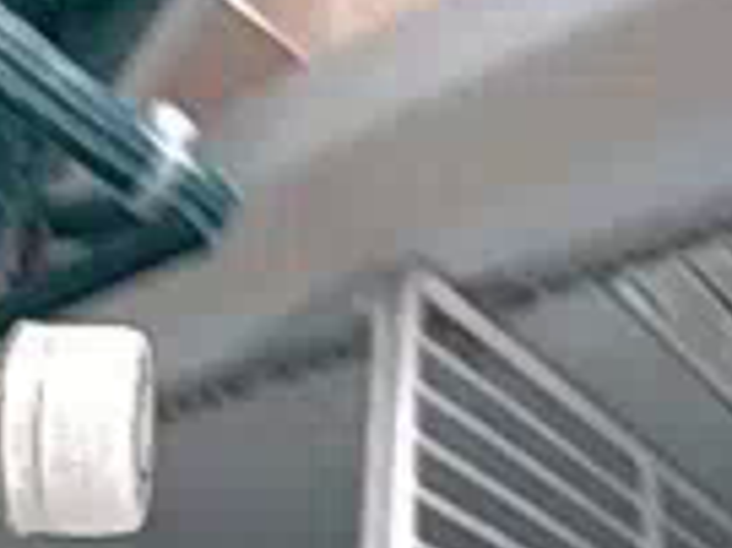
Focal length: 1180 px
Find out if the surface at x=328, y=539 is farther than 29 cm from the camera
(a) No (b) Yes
(b)
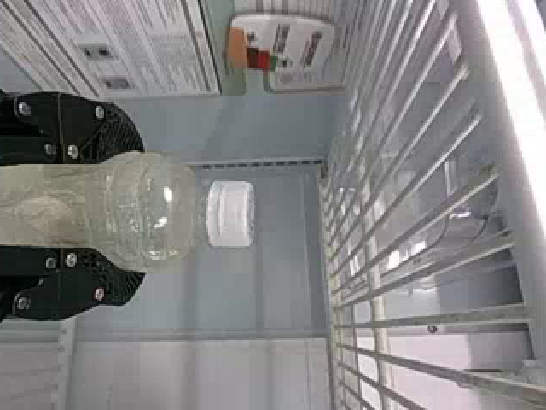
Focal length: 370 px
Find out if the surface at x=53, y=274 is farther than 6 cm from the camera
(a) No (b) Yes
(b)
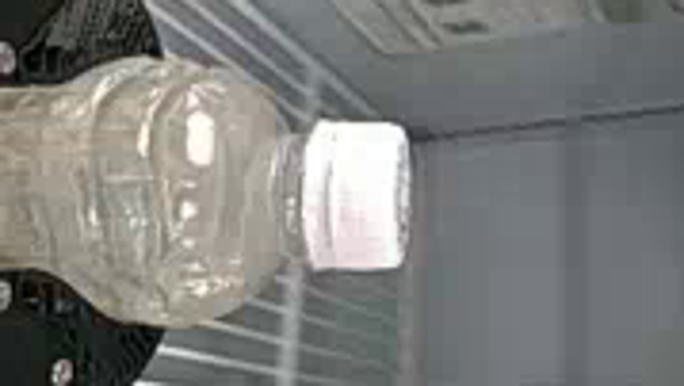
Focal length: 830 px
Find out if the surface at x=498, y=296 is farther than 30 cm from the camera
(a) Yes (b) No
(a)
